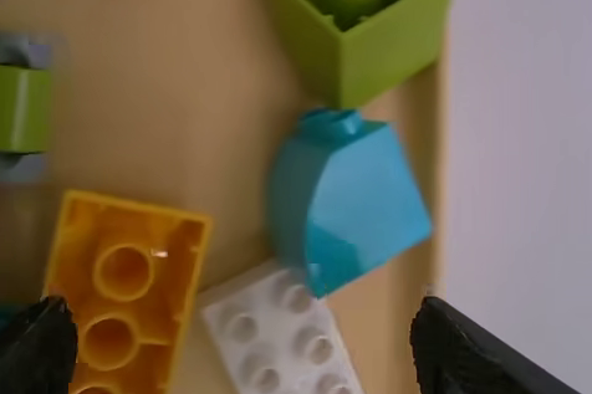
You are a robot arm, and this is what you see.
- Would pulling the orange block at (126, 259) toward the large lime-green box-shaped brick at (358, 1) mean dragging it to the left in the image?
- no
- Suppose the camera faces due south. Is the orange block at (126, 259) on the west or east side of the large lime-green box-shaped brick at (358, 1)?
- east
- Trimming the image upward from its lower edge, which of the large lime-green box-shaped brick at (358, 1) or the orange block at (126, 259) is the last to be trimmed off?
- the large lime-green box-shaped brick
